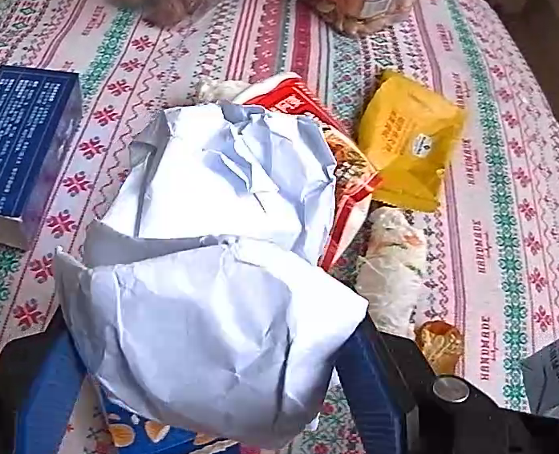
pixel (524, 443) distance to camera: 7.3 centimetres
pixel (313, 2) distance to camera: 40.6 centimetres
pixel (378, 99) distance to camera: 34.7 centimetres
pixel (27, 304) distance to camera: 23.8 centimetres
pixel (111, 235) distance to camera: 11.1 centimetres
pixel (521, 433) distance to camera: 7.6 centimetres
